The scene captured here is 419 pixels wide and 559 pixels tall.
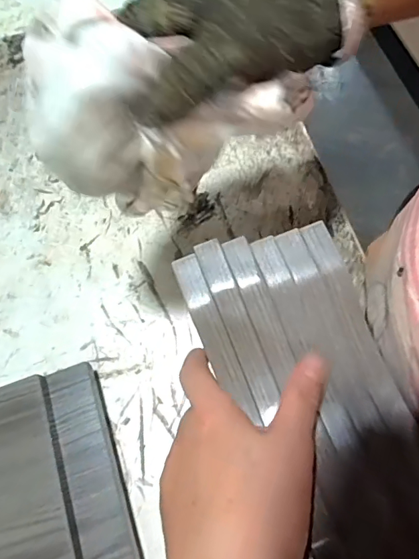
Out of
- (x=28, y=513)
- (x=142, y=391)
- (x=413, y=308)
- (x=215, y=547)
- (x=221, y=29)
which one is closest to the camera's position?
(x=215, y=547)

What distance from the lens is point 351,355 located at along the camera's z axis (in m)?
0.27

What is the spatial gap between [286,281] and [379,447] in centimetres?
9.8

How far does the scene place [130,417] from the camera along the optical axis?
0.38 m

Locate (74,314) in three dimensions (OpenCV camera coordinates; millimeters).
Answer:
(-120, 30, 416)

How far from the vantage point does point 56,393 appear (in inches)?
14.32

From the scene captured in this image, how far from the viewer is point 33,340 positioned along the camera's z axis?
1.351ft

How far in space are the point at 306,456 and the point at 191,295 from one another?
0.10 m

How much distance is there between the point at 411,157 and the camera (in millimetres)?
1498

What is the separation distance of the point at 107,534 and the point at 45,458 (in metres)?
0.07

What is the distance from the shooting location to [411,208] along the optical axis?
10.34 inches

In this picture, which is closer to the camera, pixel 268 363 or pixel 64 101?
pixel 64 101

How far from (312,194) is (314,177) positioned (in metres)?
0.02

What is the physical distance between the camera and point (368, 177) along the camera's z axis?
1.56 metres

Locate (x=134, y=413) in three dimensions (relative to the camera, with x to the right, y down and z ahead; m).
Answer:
(-0.061, 0.109, 0.385)

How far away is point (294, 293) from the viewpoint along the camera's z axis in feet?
0.85

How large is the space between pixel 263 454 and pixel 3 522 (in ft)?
0.70

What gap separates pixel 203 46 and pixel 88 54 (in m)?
0.05

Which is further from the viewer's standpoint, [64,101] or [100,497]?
[100,497]

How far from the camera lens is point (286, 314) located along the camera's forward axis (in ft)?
0.86

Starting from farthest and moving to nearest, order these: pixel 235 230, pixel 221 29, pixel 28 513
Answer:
pixel 235 230
pixel 28 513
pixel 221 29

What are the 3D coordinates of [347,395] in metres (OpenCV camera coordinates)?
(0.077, 0.064, 0.259)

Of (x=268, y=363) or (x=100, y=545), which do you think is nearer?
(x=268, y=363)
